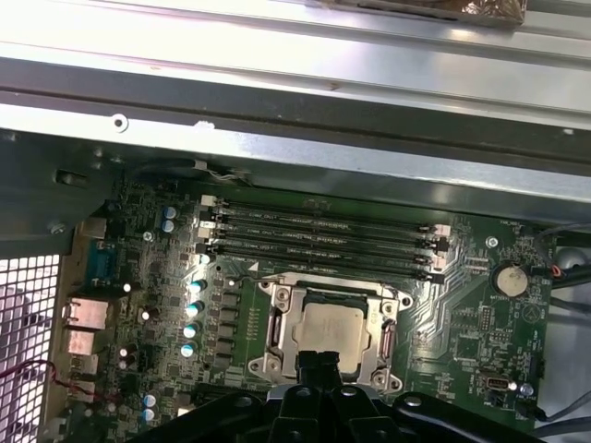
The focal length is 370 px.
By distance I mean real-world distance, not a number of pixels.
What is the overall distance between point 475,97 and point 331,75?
0.11 m

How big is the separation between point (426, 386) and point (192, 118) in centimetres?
23.0

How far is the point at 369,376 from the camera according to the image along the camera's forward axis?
9.28 inches

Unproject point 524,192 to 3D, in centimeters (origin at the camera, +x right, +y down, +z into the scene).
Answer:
(6.1, -0.9, 9.6)

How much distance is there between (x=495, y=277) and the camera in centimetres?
23.8

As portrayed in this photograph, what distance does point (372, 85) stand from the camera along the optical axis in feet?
0.89

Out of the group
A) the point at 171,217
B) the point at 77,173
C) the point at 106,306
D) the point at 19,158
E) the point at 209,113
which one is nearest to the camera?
the point at 209,113

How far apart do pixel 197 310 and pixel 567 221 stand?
0.23m

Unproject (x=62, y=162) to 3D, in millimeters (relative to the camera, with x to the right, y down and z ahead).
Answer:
(-100, -27, 157)

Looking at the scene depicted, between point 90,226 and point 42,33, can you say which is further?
point 42,33

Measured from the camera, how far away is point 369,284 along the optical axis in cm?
24.1

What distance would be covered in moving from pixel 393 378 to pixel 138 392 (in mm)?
170

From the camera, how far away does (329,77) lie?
0.27m

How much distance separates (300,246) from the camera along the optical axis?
0.24m

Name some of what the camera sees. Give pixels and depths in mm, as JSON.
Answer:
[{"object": "long memory sticks", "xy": [318, 235], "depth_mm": 242}]

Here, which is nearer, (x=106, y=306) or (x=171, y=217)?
(x=106, y=306)

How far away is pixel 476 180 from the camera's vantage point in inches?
3.75

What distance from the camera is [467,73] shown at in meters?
0.27
